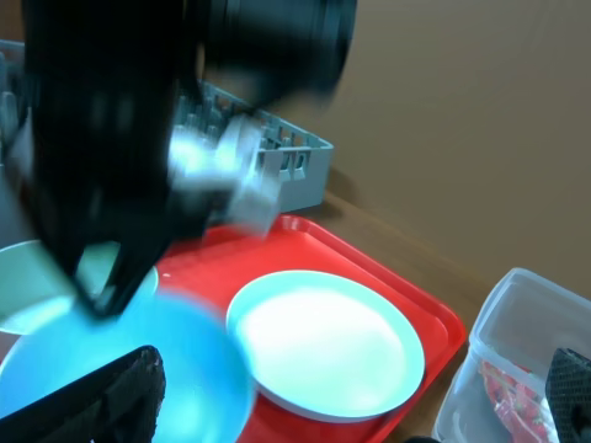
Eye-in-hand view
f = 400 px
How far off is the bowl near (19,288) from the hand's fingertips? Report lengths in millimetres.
Close to 333 millimetres.

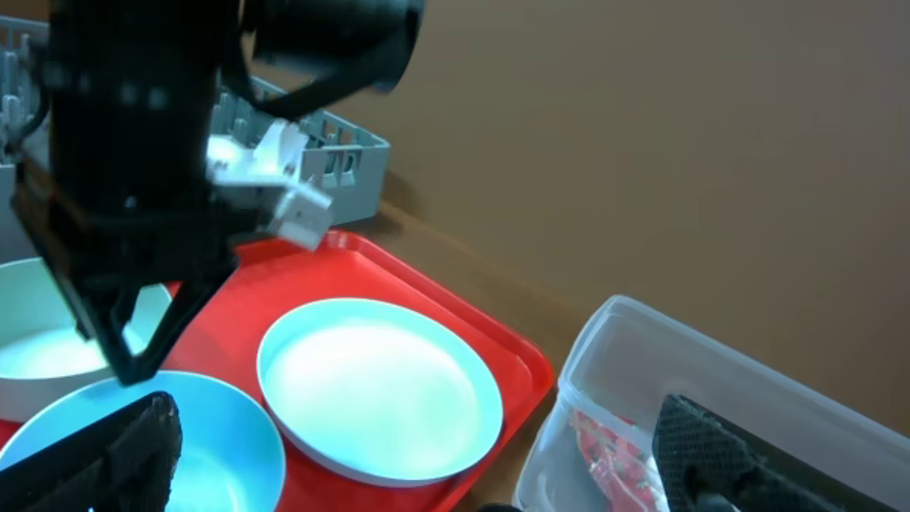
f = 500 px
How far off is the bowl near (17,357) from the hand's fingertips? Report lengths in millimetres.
Close to 324 millimetres.

